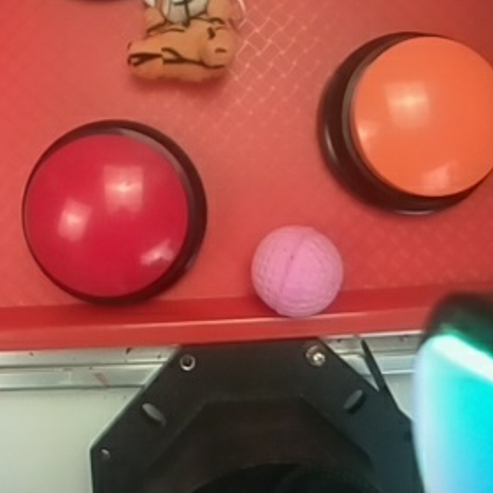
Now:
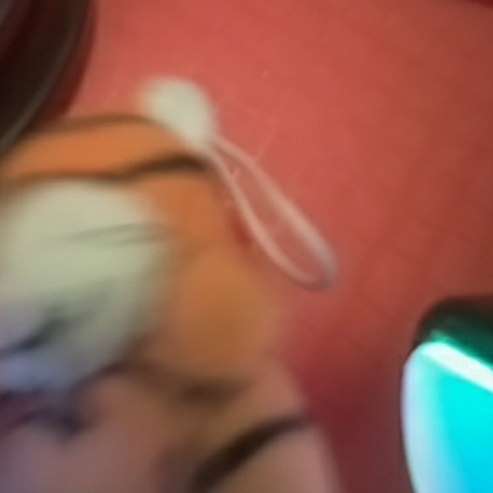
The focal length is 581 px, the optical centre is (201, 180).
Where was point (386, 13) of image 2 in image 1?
out of view
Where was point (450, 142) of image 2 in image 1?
out of view
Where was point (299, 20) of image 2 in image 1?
out of view
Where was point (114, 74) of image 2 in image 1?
out of view
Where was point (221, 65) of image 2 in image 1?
out of view
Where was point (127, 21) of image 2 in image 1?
out of view
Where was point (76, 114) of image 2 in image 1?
out of view
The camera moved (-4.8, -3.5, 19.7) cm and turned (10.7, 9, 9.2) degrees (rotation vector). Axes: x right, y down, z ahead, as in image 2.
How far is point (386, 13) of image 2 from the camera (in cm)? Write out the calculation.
Same point in image 1: out of view, so can't triangulate
Estimated depth ≈ 9.9 cm
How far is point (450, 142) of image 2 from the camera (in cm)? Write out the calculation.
Same point in image 1: out of view, so can't triangulate
Estimated depth ≈ 9.4 cm
